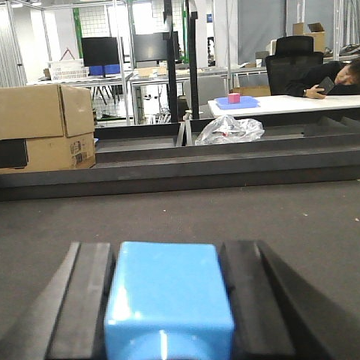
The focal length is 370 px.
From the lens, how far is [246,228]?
73.4cm

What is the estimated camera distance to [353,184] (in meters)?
0.90

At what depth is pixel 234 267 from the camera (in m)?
0.10

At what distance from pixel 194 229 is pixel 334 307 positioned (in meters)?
0.66

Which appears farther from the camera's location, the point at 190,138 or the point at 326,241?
the point at 190,138

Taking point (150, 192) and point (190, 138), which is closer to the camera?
point (150, 192)

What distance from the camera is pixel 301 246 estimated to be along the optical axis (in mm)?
663

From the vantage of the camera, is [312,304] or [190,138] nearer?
[312,304]

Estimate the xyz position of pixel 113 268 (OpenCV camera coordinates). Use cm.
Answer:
(-1.7, 2.2, 9.4)

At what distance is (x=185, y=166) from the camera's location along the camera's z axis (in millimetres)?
909

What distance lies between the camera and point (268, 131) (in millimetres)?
1736

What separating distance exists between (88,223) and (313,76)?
183.1 cm

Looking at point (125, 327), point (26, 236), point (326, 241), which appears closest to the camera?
point (125, 327)

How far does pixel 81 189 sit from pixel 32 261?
29.6cm

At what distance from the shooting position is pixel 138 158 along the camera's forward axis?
3.704 ft

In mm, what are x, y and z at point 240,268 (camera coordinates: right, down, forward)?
(15, 22, 96)

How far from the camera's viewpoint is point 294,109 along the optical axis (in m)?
1.91

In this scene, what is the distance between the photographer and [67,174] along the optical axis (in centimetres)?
92.4

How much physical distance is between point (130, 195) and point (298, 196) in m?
0.40

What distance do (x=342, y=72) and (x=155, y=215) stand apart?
1.80 meters

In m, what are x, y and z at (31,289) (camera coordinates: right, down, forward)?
(-0.238, 0.176, 0.596)

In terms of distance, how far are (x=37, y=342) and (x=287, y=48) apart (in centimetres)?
293.1

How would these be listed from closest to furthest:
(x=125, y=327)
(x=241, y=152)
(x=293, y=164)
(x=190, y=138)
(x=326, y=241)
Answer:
(x=125, y=327) → (x=326, y=241) → (x=293, y=164) → (x=241, y=152) → (x=190, y=138)
